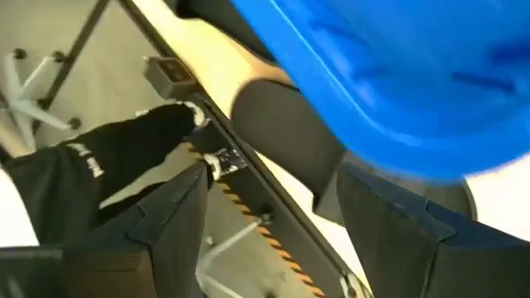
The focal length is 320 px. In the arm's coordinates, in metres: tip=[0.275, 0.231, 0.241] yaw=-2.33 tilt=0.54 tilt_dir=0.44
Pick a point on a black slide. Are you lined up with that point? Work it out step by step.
Black slide: pixel (280, 123)
Going straight down, the gripper lands at: (374, 105)
Gap right in the picture ≈ -0.090 m
Gap up in the picture ≈ -0.023 m
Picture right, in the arm's axes = (cos(yaw), sin(yaw)) = (cos(-2.33), sin(-2.33)) = (-0.688, -0.725)
Picture up, in the arm's axes = (-sin(yaw), cos(yaw)) = (0.725, -0.688)
Move = gap right × picture right + gap up × picture up = -0.090 × (-0.688, -0.725) + (-0.023) × (0.725, -0.688) = (0.045, 0.081) m
New position = tip + move = (0.275, 0.231) + (0.045, 0.081) = (0.320, 0.312) m
Length of the move = √(0.045² + 0.081²) = 0.093 m
Lined up (within 0.02 m)? 0.093 ≥ 0.02, so no
